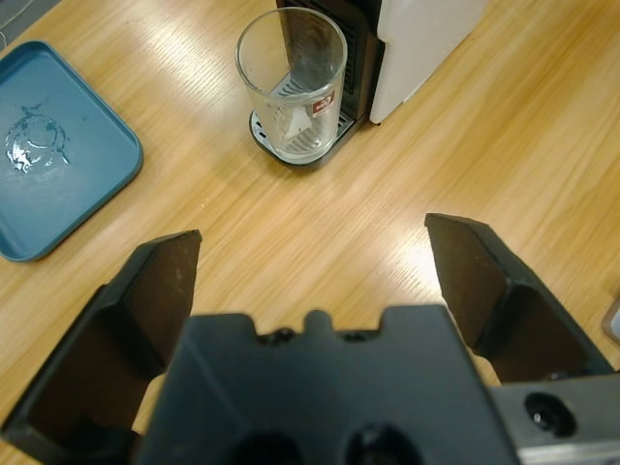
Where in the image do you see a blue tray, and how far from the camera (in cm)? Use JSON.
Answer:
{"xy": [48, 145], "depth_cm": 29.7}

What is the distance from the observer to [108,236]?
277mm

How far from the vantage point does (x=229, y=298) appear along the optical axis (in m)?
0.263

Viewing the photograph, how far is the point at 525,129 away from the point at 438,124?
0.088 meters

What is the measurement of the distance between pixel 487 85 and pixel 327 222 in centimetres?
22.6

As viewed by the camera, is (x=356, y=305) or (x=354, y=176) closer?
(x=356, y=305)

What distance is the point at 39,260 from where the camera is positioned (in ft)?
0.899

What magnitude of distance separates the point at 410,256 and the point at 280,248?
0.121 m

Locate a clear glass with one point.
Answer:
(292, 87)

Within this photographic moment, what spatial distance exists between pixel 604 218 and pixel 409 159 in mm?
193

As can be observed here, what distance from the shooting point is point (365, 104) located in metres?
0.256

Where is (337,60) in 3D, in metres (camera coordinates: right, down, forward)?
(0.015, -0.135, 0.203)

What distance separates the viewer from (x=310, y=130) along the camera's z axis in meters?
0.217

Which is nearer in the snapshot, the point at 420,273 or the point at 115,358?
the point at 115,358

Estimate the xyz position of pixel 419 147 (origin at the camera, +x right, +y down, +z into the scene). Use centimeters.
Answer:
(10.4, -10.4, 28.8)

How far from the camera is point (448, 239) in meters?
0.103

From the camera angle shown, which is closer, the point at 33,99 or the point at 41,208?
the point at 41,208

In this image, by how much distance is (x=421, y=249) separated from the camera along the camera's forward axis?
268mm

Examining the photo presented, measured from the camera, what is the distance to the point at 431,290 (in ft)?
0.853
